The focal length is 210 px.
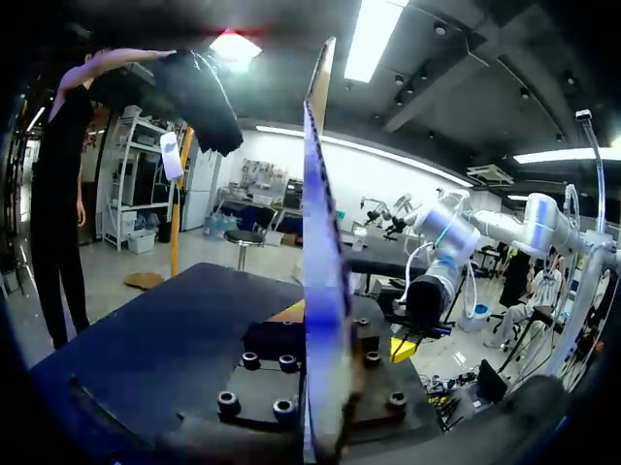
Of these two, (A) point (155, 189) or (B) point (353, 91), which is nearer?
(A) point (155, 189)

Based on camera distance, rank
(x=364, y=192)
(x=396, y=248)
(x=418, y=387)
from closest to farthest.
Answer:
1. (x=418, y=387)
2. (x=396, y=248)
3. (x=364, y=192)

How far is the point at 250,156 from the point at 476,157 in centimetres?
606.2

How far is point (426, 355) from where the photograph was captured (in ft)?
4.406

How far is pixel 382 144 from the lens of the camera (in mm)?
4497

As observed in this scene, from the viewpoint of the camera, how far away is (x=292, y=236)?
427.3 centimetres

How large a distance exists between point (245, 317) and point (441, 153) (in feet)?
19.316

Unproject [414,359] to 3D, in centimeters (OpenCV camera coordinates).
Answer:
(85.6, 110.9, 129.0)

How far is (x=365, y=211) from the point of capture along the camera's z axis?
4.842m

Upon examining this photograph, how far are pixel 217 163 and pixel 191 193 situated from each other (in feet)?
3.705

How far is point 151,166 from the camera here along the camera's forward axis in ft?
7.405

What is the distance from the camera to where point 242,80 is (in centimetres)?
307.8

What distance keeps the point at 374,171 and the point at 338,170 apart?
0.916 meters

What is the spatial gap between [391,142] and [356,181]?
1.351 metres

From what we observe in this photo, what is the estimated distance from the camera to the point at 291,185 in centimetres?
437.1

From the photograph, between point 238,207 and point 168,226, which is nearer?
point 168,226

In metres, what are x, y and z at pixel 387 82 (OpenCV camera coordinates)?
(1.282, -2.470, 2.680)

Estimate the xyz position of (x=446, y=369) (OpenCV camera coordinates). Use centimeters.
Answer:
(111.8, 118.5, 111.3)

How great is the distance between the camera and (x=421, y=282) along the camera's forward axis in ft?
1.024

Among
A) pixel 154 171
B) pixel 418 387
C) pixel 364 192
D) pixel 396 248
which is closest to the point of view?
pixel 418 387

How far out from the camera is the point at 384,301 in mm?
1915

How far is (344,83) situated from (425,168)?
3.141 meters
